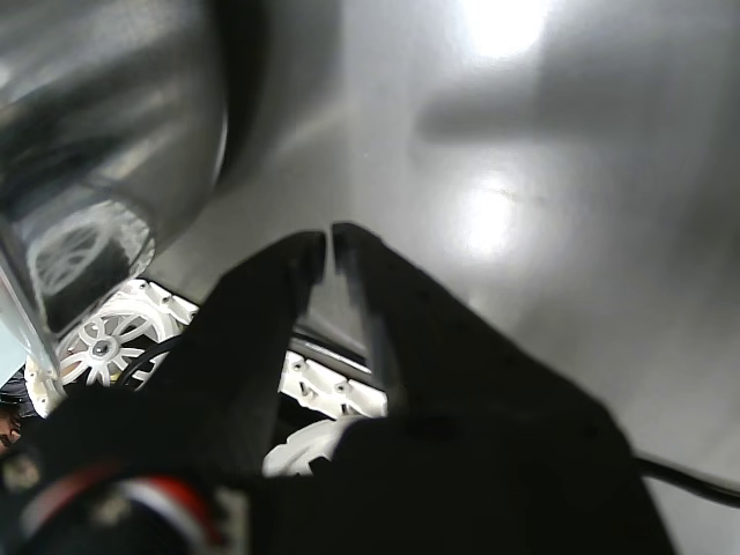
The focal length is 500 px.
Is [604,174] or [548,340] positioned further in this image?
[548,340]

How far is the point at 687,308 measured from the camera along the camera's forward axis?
4.67 inches

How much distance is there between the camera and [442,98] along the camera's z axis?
0.126 m

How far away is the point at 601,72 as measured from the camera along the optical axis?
0.096m

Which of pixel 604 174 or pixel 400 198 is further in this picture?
pixel 400 198

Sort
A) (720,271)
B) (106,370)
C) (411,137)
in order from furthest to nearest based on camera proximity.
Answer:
(106,370) → (411,137) → (720,271)

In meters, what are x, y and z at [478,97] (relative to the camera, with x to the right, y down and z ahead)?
(0.031, -0.048, 0.120)

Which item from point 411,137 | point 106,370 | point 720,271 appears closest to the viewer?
point 720,271

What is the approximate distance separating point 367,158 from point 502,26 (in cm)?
6.5

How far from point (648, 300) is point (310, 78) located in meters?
0.123

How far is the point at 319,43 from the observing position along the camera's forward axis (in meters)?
0.134

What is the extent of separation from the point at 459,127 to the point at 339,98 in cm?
3.9

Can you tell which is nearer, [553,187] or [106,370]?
[553,187]

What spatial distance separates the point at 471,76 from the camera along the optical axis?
117 millimetres

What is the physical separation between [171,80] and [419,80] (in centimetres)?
6.9

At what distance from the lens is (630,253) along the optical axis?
12.1 centimetres

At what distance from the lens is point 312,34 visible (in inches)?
5.23

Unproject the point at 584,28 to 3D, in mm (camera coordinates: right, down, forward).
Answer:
(52, -58, 91)

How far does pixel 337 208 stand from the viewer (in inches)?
6.88

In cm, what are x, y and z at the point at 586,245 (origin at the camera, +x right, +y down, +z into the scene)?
(6.4, -1.0, 12.9)

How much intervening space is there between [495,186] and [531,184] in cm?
1.1

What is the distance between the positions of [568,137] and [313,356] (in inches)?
6.59

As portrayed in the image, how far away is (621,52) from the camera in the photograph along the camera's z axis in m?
0.089
